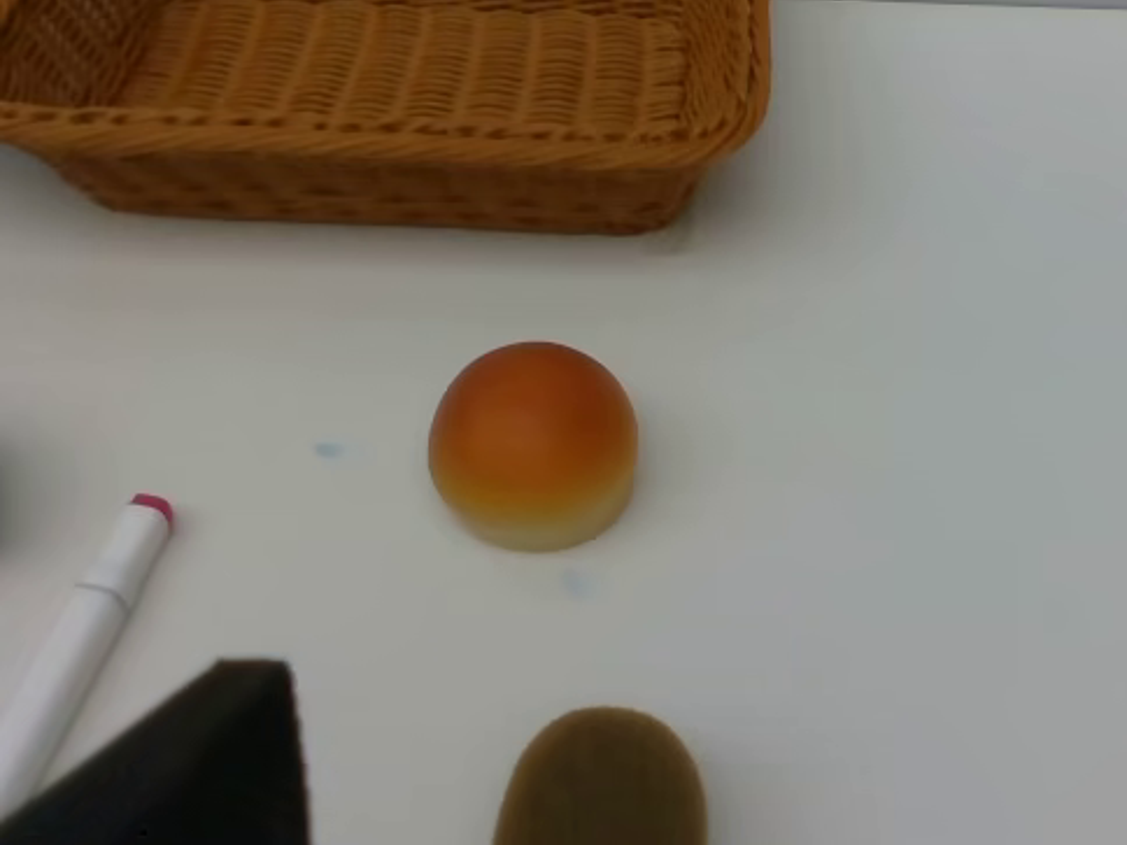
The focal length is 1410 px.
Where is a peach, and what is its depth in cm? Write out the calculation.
Location: (532, 445)
Opposite edges: (429, 446), (639, 446)
Size in the image = 639 - 429 = 210 px
Actual size ≈ 6.5 cm
Distance = focal length · actual size / size in the image = 1410 · 6.5 / 210 = 43.6 cm
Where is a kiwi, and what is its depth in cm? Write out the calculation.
Location: (597, 815)
Opposite edges: (499, 810), (706, 810)
Size in the image = 706 - 499 = 207 px
Actual size ≈ 5.1 cm
Distance = focal length · actual size / size in the image = 1410 · 5.1 / 207 = 34.7 cm
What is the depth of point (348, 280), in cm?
52.7
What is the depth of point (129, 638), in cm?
42.4
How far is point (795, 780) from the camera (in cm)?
40.2
